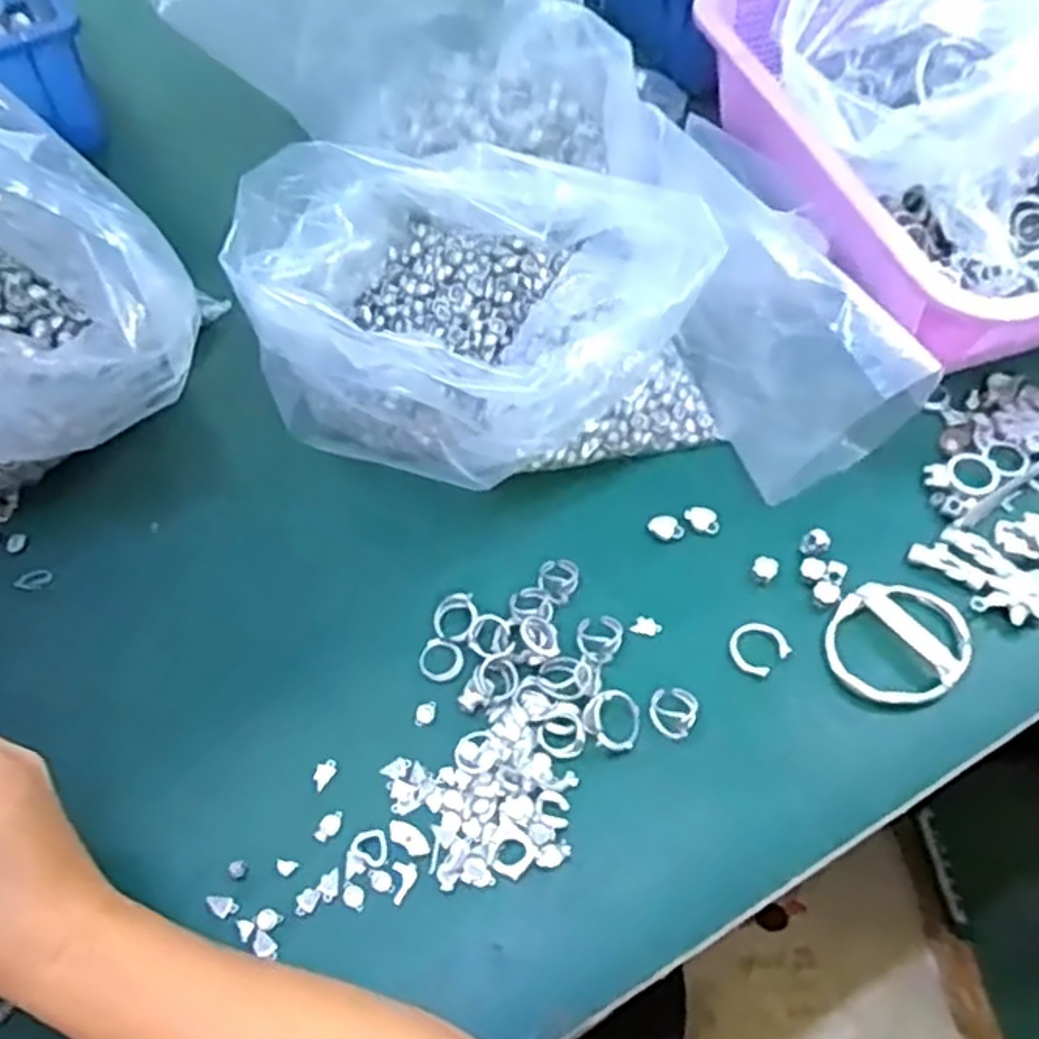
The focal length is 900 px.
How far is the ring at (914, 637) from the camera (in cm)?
42.1
